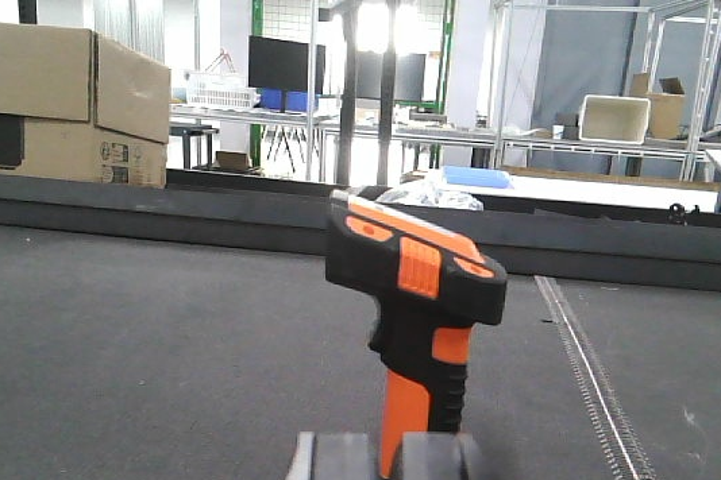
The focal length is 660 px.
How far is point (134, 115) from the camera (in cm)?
111.8
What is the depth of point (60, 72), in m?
0.97
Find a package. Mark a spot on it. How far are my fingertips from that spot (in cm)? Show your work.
Where the fingertips would meet: pixel (384, 469), depth ≈ 12.0 cm
Package: pixel (53, 101), depth ≈ 98.7 cm
Forward = object depth - fingertip depth = 98.7 - 12.0 = 86.7 cm
Right of the fingertips ≈ -48.6 cm
Down from the fingertips ≈ -32.9 cm
Total distance = sqrt(forward^2 + right^2 + down^2) = sqrt(86.7^2 + (-48.6)^2 + (-32.9)^2) = 104.7 cm
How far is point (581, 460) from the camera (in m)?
0.47
